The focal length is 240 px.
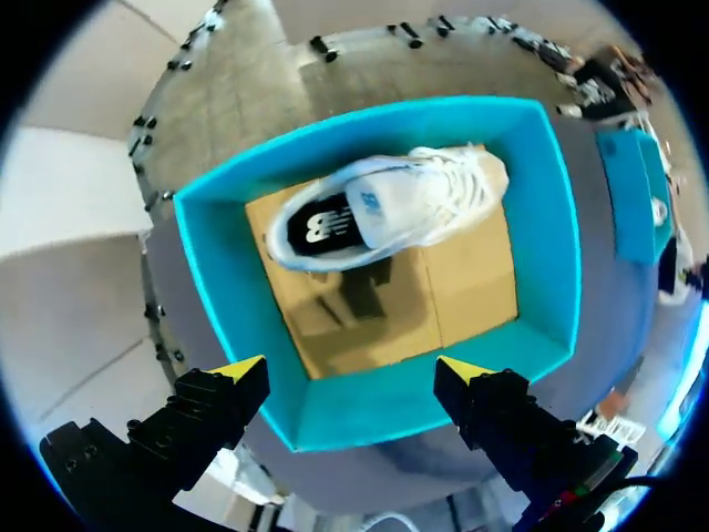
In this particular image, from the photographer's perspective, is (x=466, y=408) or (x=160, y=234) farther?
(x=160, y=234)

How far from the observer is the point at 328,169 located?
10.12 inches

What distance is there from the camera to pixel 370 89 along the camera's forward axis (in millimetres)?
922

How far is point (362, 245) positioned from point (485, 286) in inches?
7.93

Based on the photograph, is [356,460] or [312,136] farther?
[356,460]

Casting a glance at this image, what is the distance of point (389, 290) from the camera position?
311mm

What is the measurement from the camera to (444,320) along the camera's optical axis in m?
0.319

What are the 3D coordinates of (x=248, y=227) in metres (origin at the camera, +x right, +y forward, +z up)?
(-0.139, 0.289, 0.058)

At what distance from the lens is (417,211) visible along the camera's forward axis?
195 millimetres

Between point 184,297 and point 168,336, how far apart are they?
136.0 centimetres

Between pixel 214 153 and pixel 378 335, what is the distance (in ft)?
4.136

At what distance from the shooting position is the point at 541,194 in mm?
196

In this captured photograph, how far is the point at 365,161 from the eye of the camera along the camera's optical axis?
18.6cm

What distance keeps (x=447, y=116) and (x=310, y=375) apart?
0.379 metres

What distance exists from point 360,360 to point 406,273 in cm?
14.5

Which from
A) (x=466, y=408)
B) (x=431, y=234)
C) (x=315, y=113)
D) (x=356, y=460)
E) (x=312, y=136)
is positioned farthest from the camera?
(x=315, y=113)

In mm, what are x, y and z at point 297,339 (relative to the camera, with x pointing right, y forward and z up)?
(-81, 326, -100)

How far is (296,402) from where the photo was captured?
0.873ft

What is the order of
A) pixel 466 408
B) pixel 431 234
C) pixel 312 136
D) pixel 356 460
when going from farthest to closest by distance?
pixel 356 460 > pixel 431 234 > pixel 312 136 > pixel 466 408

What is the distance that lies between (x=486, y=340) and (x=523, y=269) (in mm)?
119

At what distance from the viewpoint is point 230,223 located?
0.807ft

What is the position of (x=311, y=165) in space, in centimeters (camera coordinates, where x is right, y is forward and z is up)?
(-4.3, 22.7, 11.1)
